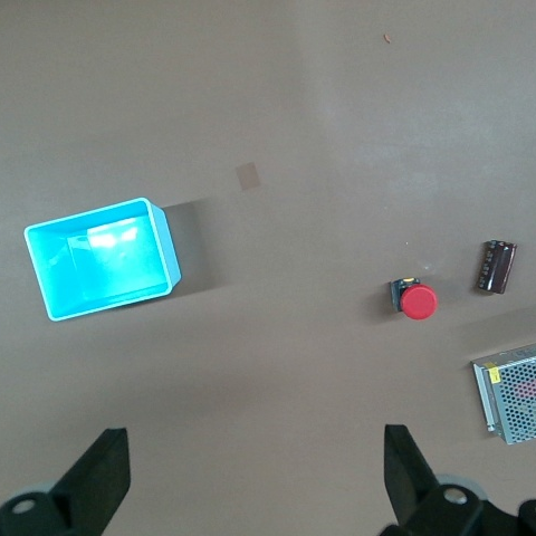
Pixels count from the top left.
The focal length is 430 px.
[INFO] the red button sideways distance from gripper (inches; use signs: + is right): 6
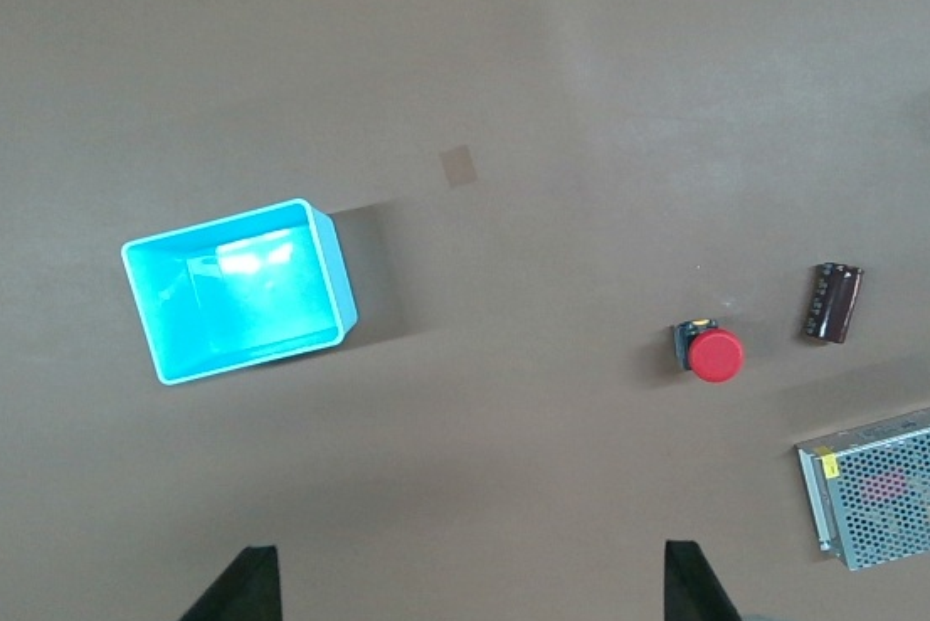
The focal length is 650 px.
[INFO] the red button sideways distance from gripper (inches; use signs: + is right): 6
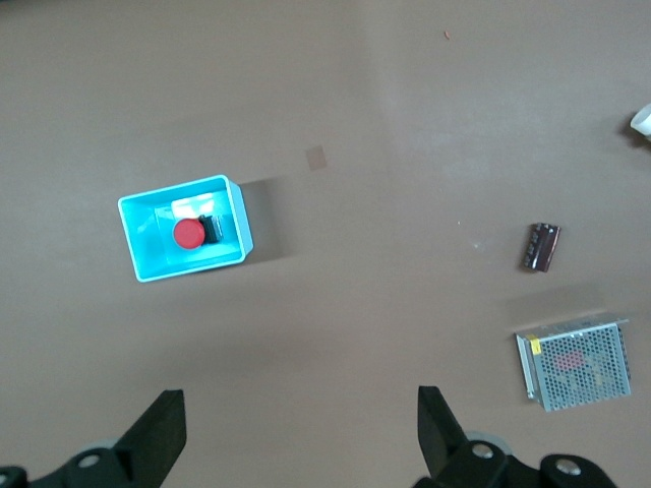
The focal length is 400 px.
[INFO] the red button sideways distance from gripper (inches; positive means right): -6
